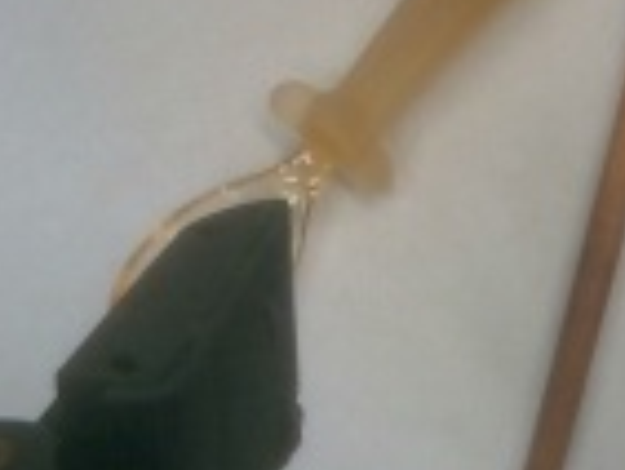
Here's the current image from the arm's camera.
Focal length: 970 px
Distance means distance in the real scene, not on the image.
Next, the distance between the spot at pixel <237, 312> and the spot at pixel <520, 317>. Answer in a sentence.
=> Going straight from the spot at pixel <237, 312> to the spot at pixel <520, 317> covers 10.2 centimeters.
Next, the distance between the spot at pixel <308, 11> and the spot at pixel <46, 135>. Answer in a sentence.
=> Going straight from the spot at pixel <308, 11> to the spot at pixel <46, 135> covers 5.8 centimeters.
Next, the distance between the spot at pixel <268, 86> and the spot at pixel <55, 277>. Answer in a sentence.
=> Going straight from the spot at pixel <268, 86> to the spot at pixel <55, 277> covers 5.5 centimeters.
